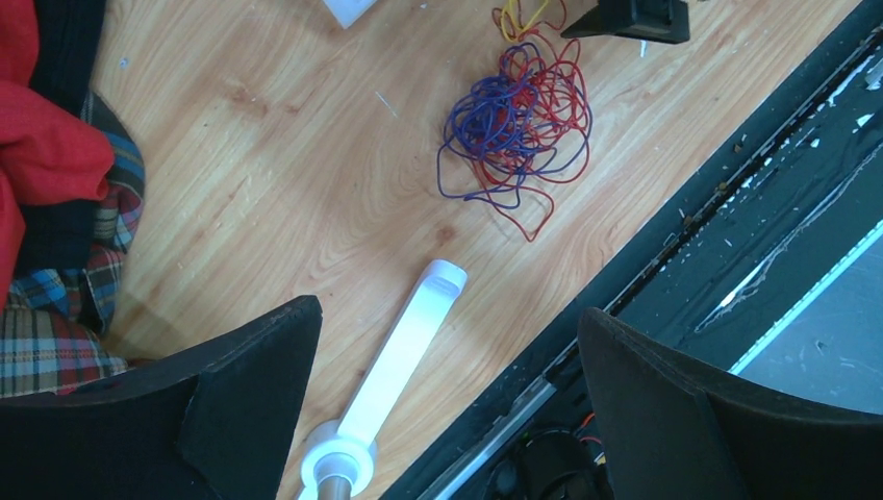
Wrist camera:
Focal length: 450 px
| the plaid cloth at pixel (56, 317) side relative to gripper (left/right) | left |
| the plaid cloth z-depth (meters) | 0.268 |
